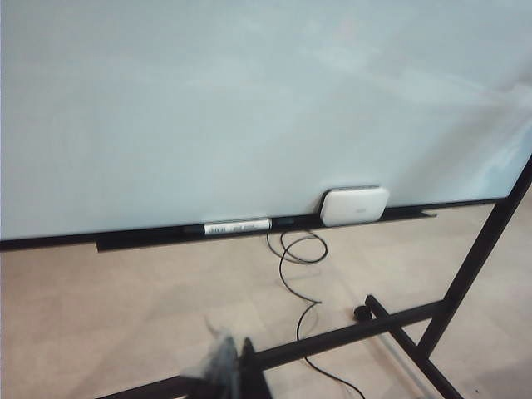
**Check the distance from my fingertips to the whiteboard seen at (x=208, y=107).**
16.0 in in a straight line.

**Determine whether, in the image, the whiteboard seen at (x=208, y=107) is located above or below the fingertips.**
In the image, the whiteboard seen at (x=208, y=107) is above the fingertips.

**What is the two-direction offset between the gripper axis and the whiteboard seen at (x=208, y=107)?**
It's 2.9 in left and 1.8 in down in the gripper's frame.

